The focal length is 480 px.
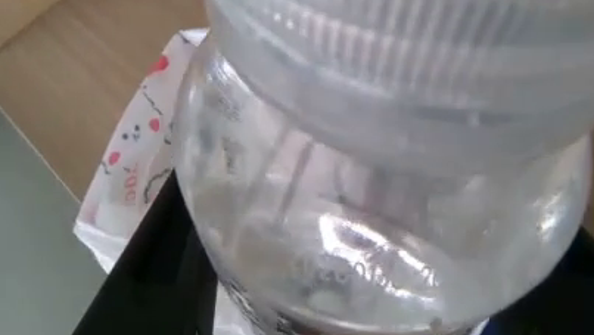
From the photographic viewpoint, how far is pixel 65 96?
526 millimetres

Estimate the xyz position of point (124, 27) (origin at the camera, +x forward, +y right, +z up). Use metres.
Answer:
(0.559, -0.200, 0.163)

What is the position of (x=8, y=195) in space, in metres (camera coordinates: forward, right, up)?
(1.380, -0.826, -0.080)

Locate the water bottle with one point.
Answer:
(420, 192)

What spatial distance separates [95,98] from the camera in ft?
1.696

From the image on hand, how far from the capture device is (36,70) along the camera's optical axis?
21.83 inches

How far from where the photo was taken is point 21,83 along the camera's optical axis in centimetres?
54.9

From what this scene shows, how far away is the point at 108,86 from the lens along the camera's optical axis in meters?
0.522

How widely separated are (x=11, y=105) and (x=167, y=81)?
0.820ft

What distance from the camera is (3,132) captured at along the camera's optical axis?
58.61 inches

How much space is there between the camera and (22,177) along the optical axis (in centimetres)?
140.6

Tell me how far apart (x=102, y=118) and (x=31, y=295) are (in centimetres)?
93.9

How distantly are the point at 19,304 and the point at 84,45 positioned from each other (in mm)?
935

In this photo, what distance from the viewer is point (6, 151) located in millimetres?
1457

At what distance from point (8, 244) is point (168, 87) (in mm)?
1157
